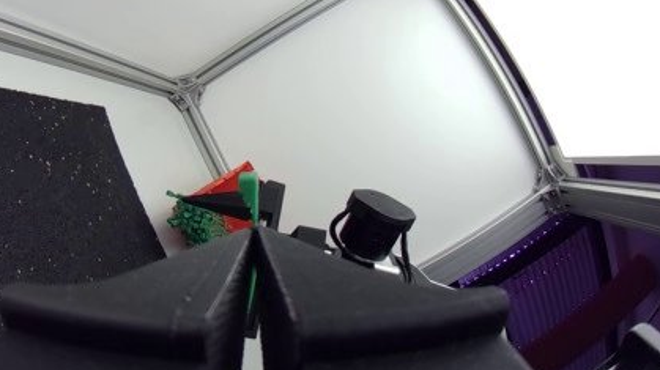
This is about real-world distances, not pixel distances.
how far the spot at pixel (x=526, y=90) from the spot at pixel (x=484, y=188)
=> A string stretched from the spot at pixel (x=526, y=90) to the spot at pixel (x=484, y=188) would measure 10.6 in.
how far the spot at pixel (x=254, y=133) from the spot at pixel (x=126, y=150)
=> A string stretched from the spot at pixel (x=254, y=133) to the spot at pixel (x=126, y=150) would measure 15.0 in.
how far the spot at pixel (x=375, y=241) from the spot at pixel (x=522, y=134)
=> A string stretched from the spot at pixel (x=375, y=241) to the spot at pixel (x=522, y=134) would measure 27.9 in.
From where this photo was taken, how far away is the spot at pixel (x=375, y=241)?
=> In this image, the depth of the spot at pixel (x=375, y=241) is roughly 12.6 in.
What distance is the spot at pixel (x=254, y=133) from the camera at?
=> Seen from the camera, the spot at pixel (x=254, y=133) lies at a depth of 35.1 in.
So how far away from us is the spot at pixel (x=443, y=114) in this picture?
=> The spot at pixel (x=443, y=114) sits 33.3 in from the camera.
